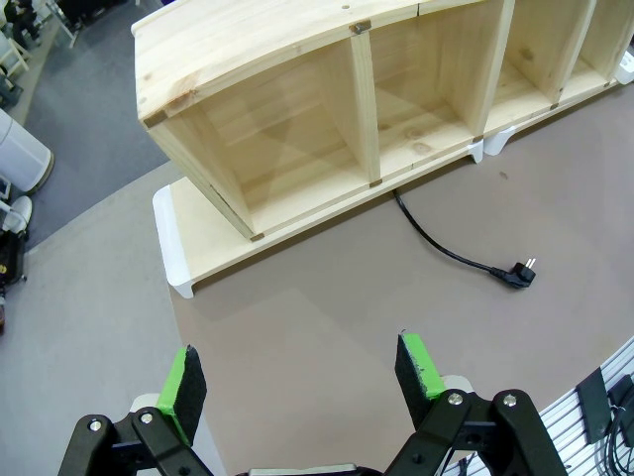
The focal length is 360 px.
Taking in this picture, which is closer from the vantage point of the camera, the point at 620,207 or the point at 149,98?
the point at 149,98

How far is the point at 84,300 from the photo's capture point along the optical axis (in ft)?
4.282

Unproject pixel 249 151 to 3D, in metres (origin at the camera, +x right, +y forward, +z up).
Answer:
(-0.112, 0.577, 0.153)

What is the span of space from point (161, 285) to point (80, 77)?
1963mm

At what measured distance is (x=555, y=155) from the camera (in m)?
0.543

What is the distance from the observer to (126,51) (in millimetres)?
2026

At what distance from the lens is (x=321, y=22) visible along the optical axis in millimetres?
275

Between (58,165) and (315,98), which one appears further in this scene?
(58,165)

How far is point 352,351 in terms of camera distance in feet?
1.633

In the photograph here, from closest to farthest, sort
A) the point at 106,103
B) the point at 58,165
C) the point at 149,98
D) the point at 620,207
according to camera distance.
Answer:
the point at 149,98 → the point at 620,207 → the point at 58,165 → the point at 106,103

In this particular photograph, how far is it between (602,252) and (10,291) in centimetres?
237.6

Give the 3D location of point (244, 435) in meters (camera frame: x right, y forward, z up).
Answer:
(-0.109, 0.478, -0.288)

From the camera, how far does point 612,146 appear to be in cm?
52.5

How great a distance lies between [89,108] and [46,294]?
1191 mm

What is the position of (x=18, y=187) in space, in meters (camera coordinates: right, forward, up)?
(-1.847, 1.654, 0.342)

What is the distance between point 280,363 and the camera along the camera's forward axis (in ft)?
1.677

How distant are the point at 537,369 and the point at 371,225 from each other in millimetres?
340

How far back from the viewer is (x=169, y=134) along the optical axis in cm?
30.2

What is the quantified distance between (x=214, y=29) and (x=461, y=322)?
484 mm

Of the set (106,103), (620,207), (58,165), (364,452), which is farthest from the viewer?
(106,103)

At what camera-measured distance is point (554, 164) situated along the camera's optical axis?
0.538 metres

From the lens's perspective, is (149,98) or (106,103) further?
(106,103)

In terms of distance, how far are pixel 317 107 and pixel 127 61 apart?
210.8 cm
